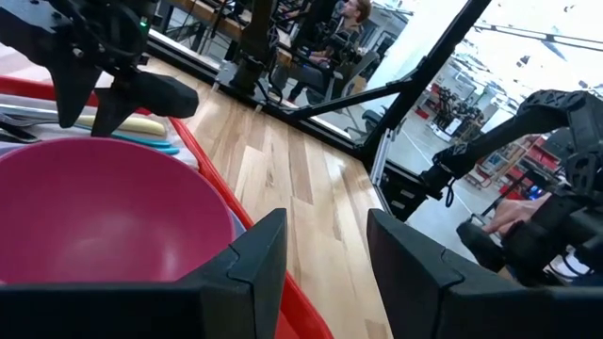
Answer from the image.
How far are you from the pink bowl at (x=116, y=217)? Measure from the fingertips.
23.8 cm.
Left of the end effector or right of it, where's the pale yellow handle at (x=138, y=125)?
Left.
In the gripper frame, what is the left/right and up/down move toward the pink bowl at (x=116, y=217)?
17.6 cm left and 7.3 cm down.
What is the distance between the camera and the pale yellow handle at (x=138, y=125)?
38.8 cm.
